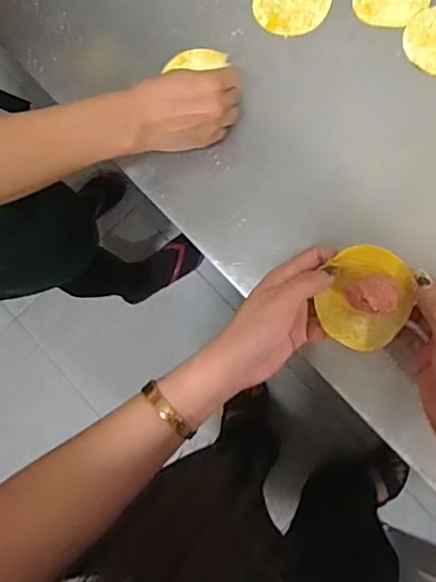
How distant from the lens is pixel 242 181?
0.544 m

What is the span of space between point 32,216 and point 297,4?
398mm

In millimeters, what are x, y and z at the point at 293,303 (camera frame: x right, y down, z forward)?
(59, 7, 414)

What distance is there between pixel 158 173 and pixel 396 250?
0.257 m

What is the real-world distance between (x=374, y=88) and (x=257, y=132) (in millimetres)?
134

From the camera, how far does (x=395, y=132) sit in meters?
0.527

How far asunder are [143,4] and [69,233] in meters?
0.327

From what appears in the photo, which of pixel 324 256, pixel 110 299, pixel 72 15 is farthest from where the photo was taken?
pixel 110 299

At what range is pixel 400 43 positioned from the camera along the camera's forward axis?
522mm

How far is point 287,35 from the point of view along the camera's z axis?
54.3cm

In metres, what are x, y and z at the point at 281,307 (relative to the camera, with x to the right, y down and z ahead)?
(0.049, 0.010, 0.411)

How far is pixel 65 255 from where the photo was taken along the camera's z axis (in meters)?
0.786

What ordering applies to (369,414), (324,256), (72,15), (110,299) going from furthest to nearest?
1. (110,299)
2. (72,15)
3. (369,414)
4. (324,256)

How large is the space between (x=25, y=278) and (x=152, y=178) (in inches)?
12.28

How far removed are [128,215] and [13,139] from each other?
3.136 feet

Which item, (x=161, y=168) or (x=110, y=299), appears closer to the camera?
(x=161, y=168)

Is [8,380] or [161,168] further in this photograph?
[8,380]

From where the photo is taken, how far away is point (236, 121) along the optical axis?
1.720ft

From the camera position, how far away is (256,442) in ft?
4.164

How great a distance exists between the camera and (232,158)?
54.4cm

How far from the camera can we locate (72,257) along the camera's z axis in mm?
802

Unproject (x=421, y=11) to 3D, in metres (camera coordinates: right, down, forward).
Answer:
(0.221, -0.305, 0.521)

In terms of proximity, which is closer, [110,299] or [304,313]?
[304,313]
